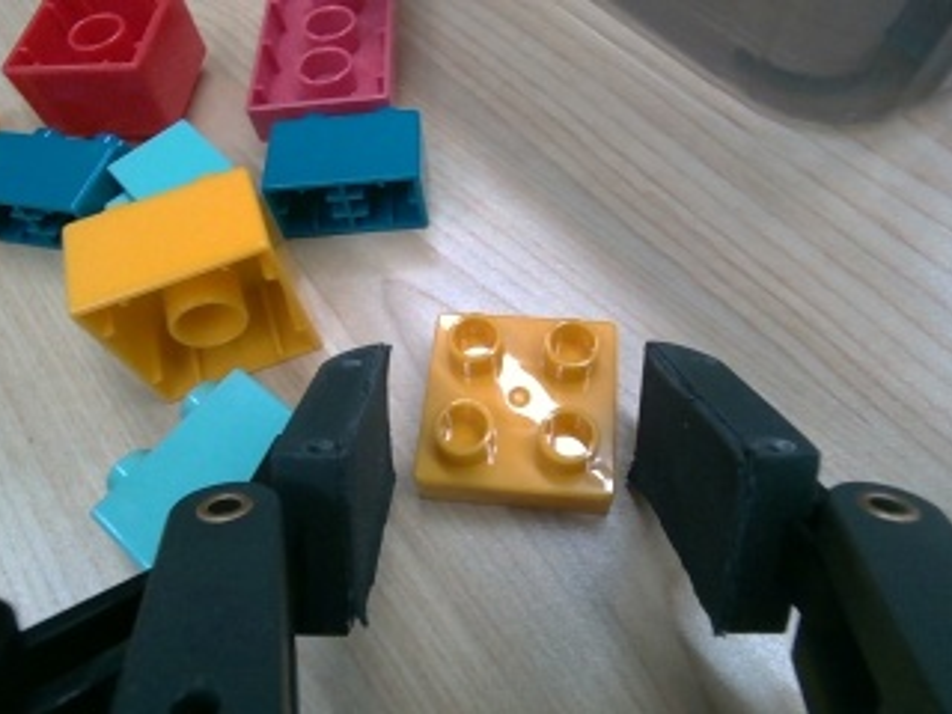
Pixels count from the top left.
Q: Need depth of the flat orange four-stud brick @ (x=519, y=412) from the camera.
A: 4.1 inches
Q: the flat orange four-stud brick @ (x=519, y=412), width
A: 1.2 inches
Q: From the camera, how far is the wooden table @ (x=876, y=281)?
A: 4.8 inches
